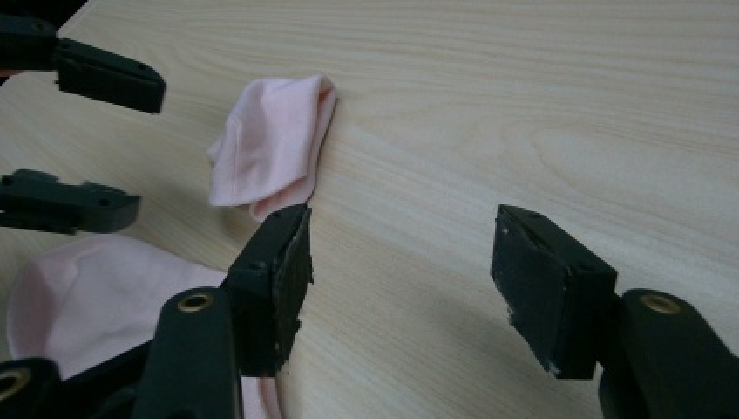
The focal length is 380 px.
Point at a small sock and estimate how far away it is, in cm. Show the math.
Location: (271, 145)
Edge pixels: (251, 214), (283, 79)
Span in the image = sqrt((283 - 251)^2 + (214 - 79)^2) = 139 px
Physical span: about 7.8 cm
Depth = focal length * physical span / span in the image = 380 * 7.8 / 139 = 21.3 cm
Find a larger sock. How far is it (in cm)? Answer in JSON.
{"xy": [86, 295], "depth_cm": 21.2}
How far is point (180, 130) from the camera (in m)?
0.262
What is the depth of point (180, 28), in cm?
34.0
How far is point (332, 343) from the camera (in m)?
0.151
